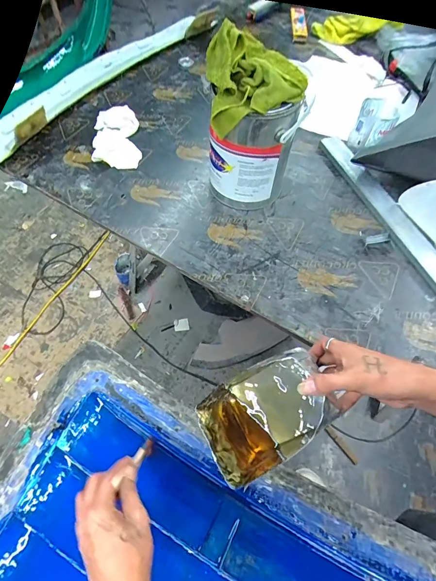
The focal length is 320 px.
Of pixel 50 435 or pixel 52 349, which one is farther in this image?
pixel 52 349

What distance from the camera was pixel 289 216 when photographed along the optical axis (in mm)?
667

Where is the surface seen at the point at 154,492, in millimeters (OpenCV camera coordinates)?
(-96, 307, 484)

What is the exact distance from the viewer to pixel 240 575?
436 mm

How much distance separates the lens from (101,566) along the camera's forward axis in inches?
12.58

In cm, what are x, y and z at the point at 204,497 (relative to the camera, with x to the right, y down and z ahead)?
(-2.0, 31.8, 48.9)

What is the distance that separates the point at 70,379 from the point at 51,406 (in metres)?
0.048

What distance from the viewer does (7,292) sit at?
153.9 centimetres

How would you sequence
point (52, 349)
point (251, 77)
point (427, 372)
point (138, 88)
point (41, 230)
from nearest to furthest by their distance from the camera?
point (427, 372) < point (251, 77) < point (138, 88) < point (52, 349) < point (41, 230)

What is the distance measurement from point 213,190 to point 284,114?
0.772 ft

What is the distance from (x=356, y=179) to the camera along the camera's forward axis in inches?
28.32

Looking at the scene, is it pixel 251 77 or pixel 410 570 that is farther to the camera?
pixel 251 77

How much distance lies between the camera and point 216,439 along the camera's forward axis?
1.451ft

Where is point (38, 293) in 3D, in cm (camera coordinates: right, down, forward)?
(-85.8, 1.5, 152.5)

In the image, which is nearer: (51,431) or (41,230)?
(51,431)

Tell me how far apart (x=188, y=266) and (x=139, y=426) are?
0.950ft

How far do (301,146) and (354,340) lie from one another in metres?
0.497

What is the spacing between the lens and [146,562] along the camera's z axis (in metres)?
0.331

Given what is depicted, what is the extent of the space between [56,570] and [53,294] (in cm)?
128.1

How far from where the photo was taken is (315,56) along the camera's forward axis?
1097 millimetres

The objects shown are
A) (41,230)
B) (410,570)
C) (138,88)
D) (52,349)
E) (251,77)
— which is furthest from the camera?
(41,230)

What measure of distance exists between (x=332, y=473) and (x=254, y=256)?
0.993m

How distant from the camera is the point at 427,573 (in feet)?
1.390
